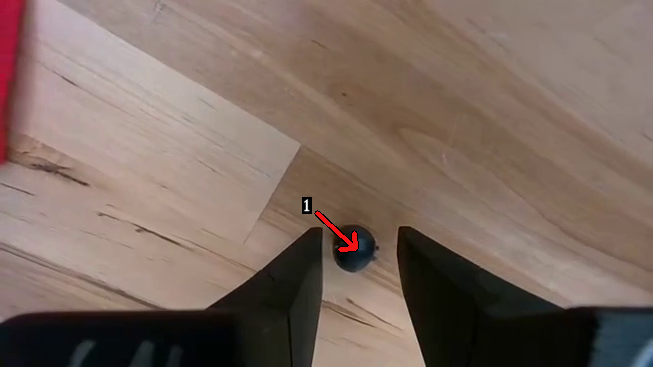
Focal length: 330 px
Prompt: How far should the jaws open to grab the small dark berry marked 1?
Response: 1.6 centimeters

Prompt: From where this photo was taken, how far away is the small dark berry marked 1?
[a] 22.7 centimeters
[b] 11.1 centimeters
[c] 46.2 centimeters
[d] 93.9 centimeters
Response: [b] 11.1 centimeters

